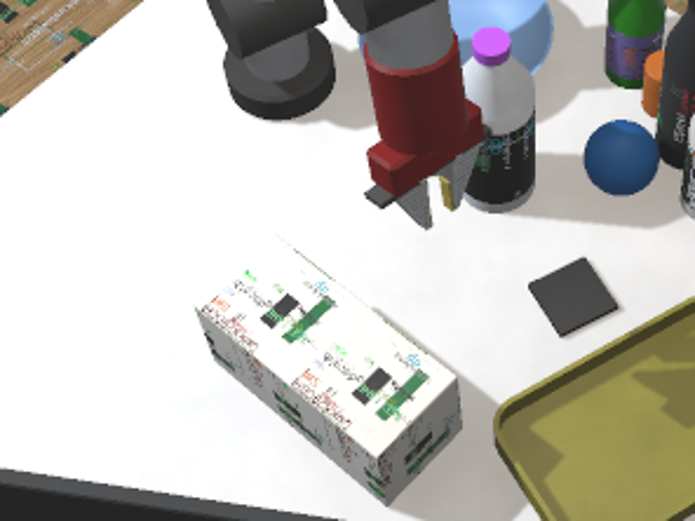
Q1. How much distance separates the camera from the tile located at (571, 296)?
A1. It's 1.23 m away.

Q2. What distance separates the bottle located at (510, 118) from the tile located at (571, 296)?
A2. My estimate is 0.16 m.

Q3. Given point (212, 447) and point (355, 17), return the one farther from the camera.
A3. Probably point (212, 447).

Q4. Please determine how far apart point (355, 17) and point (543, 475) are.
A4. About 0.42 m, straight-line.

Q5. Estimate the camera's range to the bottle located at (510, 118).
A5. Roughly 1.18 m.

